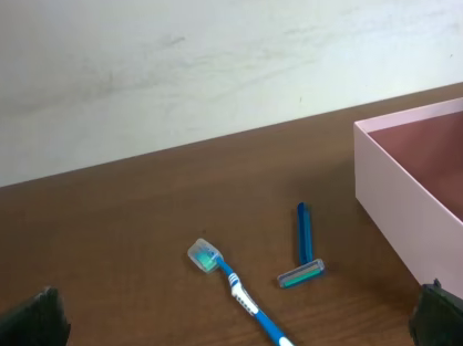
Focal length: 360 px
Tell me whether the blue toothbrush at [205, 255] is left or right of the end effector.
left
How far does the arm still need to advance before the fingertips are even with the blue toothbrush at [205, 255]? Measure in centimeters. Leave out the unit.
21.4
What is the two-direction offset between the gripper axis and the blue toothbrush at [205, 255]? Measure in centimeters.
left 3.6, down 15.2
